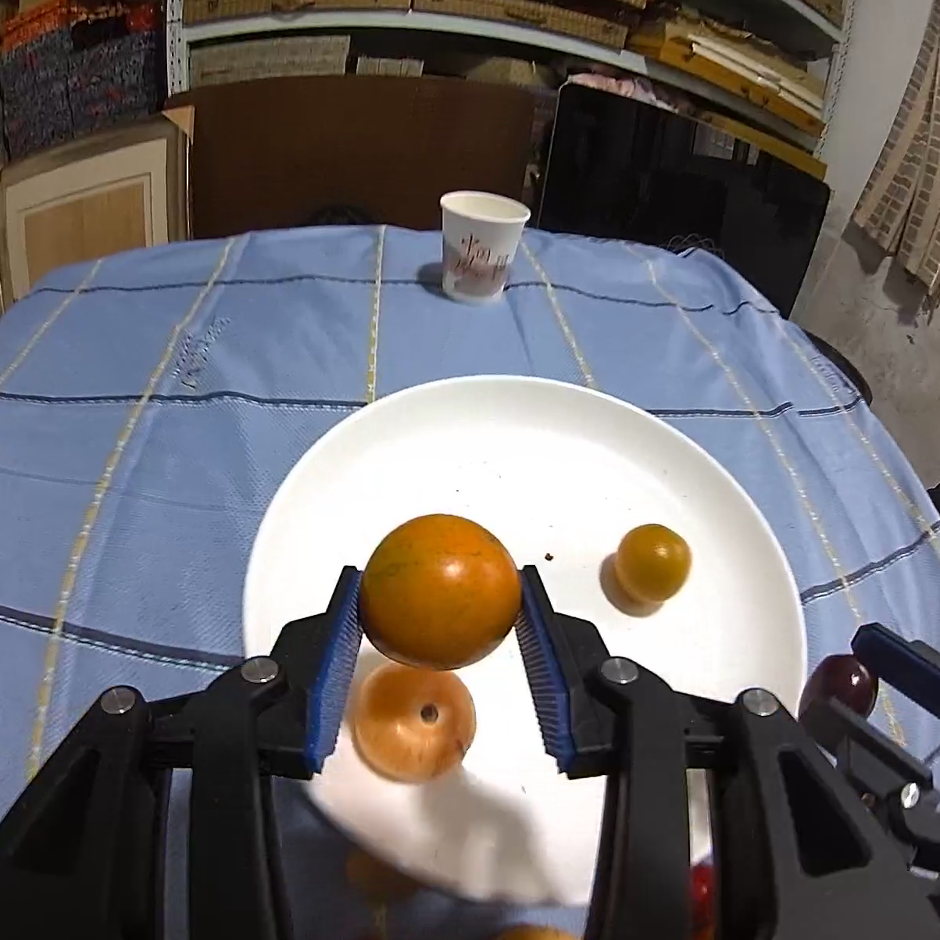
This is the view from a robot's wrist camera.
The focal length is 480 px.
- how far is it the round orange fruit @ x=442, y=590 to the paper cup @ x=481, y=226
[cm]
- 31 cm
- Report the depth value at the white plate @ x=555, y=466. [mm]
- 258 mm
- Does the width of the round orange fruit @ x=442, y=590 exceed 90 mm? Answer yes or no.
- No
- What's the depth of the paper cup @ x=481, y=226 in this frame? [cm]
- 33 cm
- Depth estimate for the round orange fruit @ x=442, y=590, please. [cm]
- 10 cm
